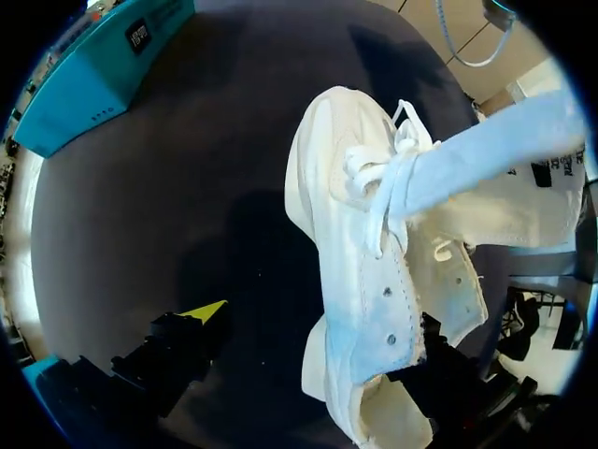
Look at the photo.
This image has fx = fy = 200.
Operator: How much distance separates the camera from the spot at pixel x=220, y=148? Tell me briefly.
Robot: The camera is separated from the spot at pixel x=220, y=148 by 163 mm.
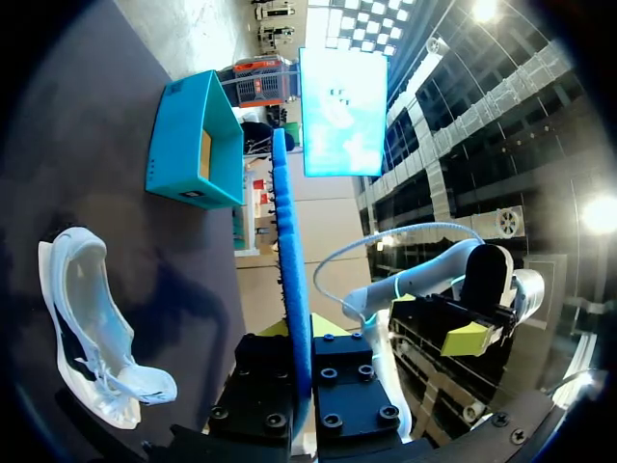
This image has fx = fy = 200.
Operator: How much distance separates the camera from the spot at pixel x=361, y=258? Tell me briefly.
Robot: The camera is separated from the spot at pixel x=361, y=258 by 2330 mm.
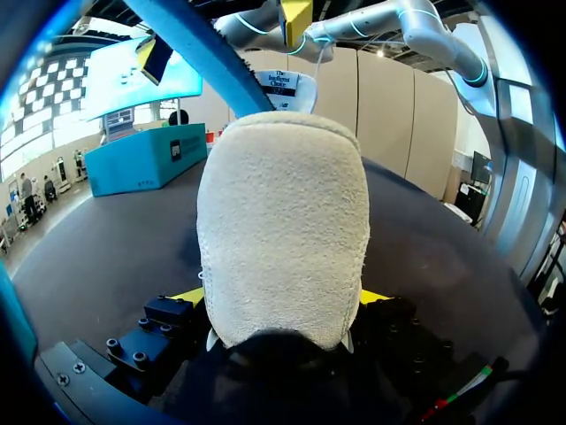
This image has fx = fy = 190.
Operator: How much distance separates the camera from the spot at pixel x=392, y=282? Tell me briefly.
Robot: The camera is separated from the spot at pixel x=392, y=282 by 143 mm.
